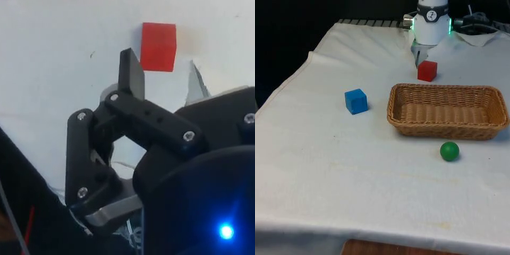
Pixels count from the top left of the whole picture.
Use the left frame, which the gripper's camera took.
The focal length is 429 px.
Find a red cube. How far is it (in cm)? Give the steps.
Pixel: (159, 46)
Edges: (157, 71), (160, 23)
Apparent span = √((160 − 157)² + (71 − 23)²) = 48 px
Physical span ≈ 6.8 cm
Depth = focal length × physical span ÷ apparent span = 429 × 6.8 ÷ 48 = 60.8 cm
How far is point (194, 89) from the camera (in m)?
0.711
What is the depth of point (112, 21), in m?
0.621
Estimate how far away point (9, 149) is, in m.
0.922
